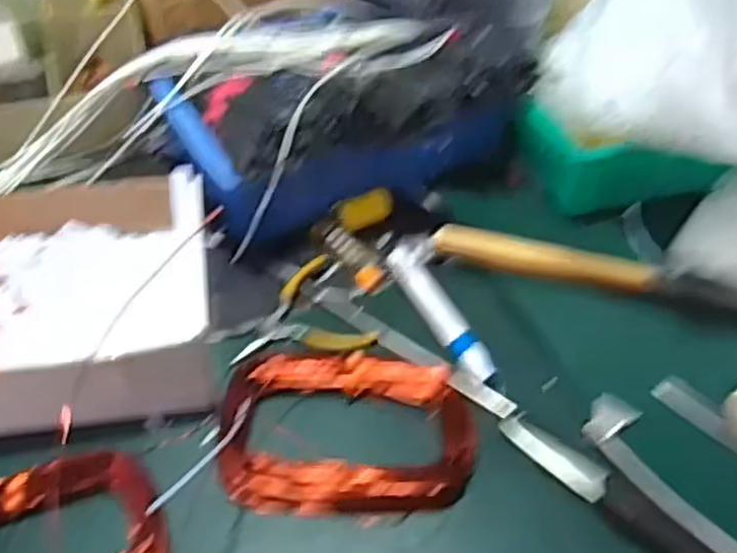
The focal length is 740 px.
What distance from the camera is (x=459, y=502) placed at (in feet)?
1.63

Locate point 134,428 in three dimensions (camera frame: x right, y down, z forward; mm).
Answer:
(-172, 112, 532)

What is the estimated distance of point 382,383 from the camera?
54.5 centimetres

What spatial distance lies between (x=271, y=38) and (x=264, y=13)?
0.05 metres

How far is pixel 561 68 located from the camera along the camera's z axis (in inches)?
26.97

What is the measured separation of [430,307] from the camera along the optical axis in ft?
1.98

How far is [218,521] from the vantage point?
475mm

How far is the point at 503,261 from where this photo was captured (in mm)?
637

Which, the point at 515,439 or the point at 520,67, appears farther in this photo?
the point at 520,67

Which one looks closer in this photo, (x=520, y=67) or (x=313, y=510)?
(x=313, y=510)

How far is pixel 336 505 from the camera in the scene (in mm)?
497

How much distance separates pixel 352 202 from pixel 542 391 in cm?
23.0

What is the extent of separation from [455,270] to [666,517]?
257mm

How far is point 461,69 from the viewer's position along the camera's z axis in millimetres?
637

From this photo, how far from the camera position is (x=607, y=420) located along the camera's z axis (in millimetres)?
536

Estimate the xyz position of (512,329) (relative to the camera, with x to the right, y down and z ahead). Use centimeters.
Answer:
(11.6, 4.3, 61.4)

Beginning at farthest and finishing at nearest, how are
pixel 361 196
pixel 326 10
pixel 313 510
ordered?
pixel 326 10 > pixel 361 196 > pixel 313 510

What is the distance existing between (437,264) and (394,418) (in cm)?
16.3

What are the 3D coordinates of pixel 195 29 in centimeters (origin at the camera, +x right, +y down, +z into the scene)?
(-16.6, -23.5, 70.7)

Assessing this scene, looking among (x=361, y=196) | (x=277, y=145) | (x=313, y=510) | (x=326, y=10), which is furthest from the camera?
(x=326, y=10)

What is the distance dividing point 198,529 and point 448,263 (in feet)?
1.03

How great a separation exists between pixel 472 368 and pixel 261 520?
0.19 m

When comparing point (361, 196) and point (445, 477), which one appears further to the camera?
point (361, 196)
